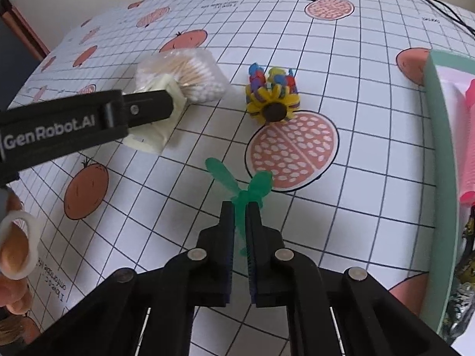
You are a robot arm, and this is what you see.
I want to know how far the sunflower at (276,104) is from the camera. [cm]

15.9 centimeters

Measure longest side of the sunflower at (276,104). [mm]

37 millimeters

